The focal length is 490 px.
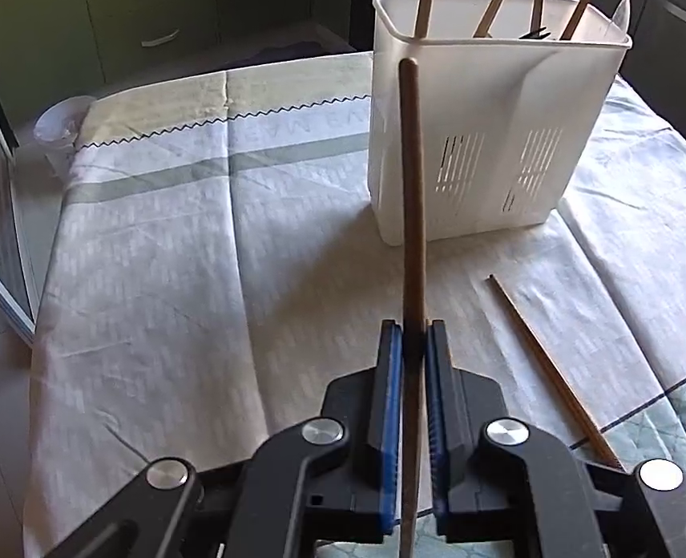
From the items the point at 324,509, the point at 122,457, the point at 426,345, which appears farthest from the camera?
the point at 122,457

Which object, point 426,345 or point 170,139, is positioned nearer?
point 426,345

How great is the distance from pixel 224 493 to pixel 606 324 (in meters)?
0.294

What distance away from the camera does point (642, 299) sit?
0.305 meters

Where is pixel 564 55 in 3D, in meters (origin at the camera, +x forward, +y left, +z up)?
(0.219, -0.114, 0.115)

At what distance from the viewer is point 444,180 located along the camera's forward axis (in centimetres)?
28.9

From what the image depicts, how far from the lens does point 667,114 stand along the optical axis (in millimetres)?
816

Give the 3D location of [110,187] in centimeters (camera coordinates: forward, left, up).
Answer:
(36.8, 19.3, 6.9)

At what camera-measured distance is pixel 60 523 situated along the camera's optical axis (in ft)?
0.723

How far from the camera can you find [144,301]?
30.8 cm

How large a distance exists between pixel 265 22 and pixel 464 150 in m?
1.773

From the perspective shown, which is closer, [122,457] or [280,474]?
[280,474]

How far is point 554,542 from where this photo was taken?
5.5 cm

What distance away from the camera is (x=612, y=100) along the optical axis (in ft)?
1.495

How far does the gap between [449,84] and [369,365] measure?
0.162 m

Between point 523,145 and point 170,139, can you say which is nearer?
point 523,145

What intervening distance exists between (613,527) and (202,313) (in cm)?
27.3

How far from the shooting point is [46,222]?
4.209 feet

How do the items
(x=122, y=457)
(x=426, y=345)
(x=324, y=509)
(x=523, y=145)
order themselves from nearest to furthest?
(x=324, y=509) → (x=426, y=345) → (x=122, y=457) → (x=523, y=145)

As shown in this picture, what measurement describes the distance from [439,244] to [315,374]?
0.417 feet

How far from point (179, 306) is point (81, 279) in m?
0.082

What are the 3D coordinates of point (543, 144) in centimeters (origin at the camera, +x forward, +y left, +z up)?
(27.5, -12.2, 8.1)

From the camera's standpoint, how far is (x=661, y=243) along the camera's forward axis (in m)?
0.338
